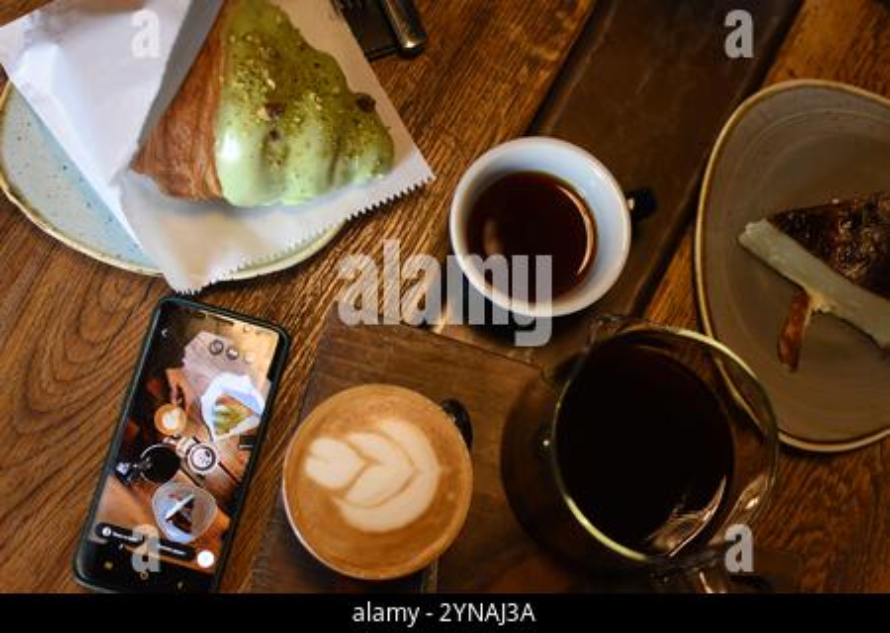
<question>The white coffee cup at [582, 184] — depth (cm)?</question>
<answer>68.5 centimeters</answer>
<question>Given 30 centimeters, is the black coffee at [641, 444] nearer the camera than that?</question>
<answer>no</answer>
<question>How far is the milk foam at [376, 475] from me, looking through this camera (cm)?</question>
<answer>63.9 centimeters</answer>
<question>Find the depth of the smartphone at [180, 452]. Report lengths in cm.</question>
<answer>68.1 centimeters</answer>
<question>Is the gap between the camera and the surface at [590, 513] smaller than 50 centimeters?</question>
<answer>no</answer>
